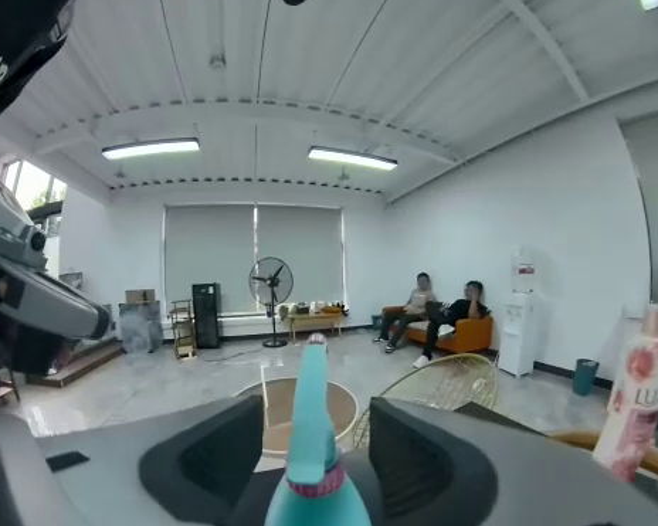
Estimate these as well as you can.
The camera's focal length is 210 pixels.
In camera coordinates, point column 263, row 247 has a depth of 12.5 feet.
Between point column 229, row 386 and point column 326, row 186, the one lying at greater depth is point column 326, row 186.
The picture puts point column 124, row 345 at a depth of 7.5 feet.
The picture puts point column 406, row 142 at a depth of 8.0 feet.
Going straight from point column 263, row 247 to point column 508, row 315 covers 12.2 feet.
